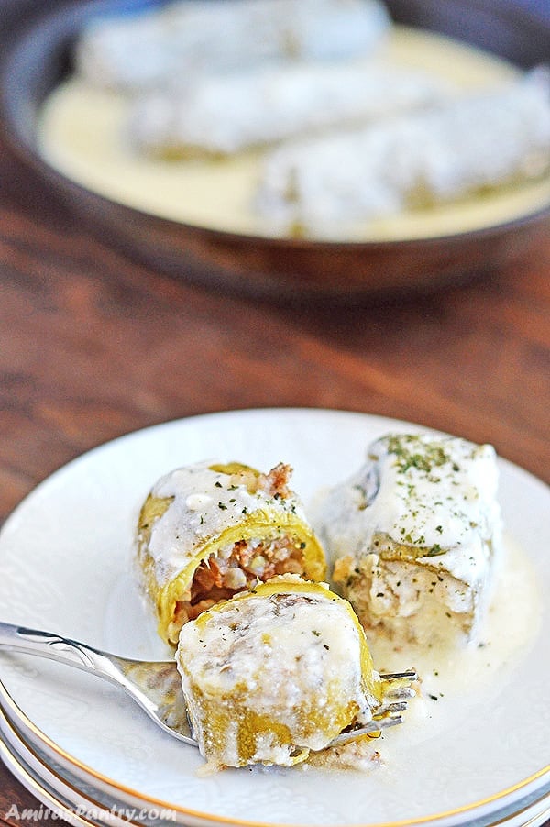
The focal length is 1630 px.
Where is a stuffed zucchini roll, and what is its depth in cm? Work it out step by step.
Position in the image: (274, 107)
Edge pixels: (128, 129), (442, 82)
Size in pixels = √((442 - 128)² + (129 - 82)²) = 317 px
Real size ≈ 13.6 cm
Depth = focal length × real size / size in pixels = 1630 × 13.6 / 317 = 69.9 cm
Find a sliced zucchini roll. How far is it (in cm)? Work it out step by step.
Position in the image: (416, 536)
Edge pixels: (411, 641), (423, 434)
Size in pixels = √((423 - 411)² + (641 - 434)²) = 207 px
Real size ≈ 5.5 cm
Depth = focal length × real size / size in pixels = 1630 × 5.5 / 207 = 43.3 cm
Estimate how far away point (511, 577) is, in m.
0.452
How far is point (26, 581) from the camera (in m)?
0.435
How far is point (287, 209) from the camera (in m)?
0.631
